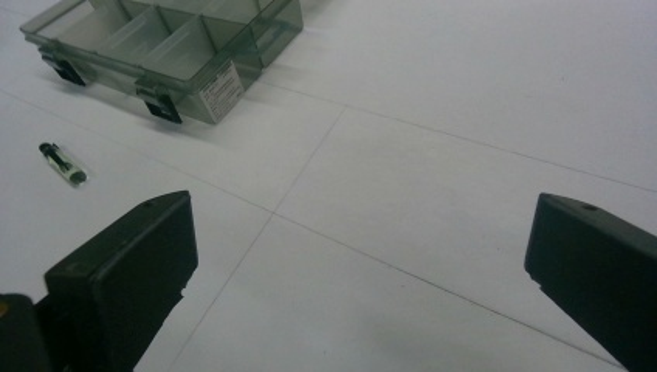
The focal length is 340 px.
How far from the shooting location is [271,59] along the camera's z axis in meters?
0.266

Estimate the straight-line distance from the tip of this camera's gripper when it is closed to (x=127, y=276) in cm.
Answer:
6.9

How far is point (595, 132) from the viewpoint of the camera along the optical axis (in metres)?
0.196

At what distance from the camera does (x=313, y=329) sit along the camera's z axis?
15.7cm

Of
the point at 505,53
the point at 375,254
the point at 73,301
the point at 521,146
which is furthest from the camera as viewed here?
the point at 505,53

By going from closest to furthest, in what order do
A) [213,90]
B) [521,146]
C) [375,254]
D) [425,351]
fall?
[425,351], [375,254], [521,146], [213,90]

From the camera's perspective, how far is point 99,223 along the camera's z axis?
8.09 inches

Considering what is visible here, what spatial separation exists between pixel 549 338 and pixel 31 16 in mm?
547

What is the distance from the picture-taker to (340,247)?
0.178 metres

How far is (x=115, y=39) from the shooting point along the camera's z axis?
0.248 m

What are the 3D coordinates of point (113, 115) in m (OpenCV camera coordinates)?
(-0.167, -0.055, 0.261)

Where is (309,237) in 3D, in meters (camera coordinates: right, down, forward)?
(-0.010, 0.028, 0.183)

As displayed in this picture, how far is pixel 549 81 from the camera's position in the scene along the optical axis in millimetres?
223

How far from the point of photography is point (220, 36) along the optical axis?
0.253m

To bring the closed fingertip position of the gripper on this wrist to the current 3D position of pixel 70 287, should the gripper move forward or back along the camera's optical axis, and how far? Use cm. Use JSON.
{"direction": "back", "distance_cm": 5.8}

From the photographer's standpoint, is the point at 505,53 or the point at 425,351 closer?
the point at 425,351

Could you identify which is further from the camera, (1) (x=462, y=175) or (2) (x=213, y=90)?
(2) (x=213, y=90)

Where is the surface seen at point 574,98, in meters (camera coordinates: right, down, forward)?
(0.156, -0.055, 0.212)

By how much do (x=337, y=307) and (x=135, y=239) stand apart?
11.5 centimetres

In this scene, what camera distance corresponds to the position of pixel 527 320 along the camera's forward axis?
14.8 centimetres

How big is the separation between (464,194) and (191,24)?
221 mm

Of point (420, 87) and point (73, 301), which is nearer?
point (73, 301)

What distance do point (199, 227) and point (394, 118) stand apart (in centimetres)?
14.0

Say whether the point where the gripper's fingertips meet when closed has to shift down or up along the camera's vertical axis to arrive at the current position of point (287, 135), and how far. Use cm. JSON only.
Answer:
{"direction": "up", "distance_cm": 4.0}

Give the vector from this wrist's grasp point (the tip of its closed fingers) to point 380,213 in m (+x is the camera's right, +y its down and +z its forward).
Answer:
(0.020, 0.009, 0.073)

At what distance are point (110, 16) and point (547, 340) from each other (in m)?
0.374

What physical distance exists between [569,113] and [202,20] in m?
0.258
